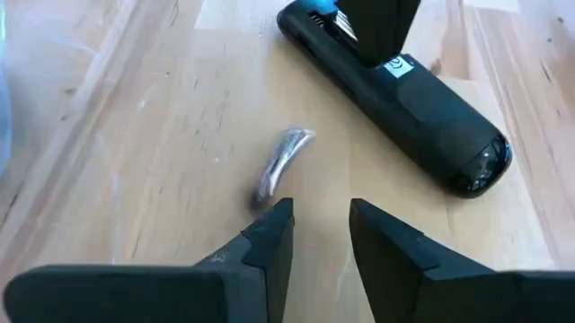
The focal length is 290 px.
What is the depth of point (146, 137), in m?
0.13
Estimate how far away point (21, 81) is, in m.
0.13
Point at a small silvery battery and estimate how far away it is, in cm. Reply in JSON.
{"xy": [280, 163], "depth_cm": 12.4}
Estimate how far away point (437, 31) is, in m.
0.18
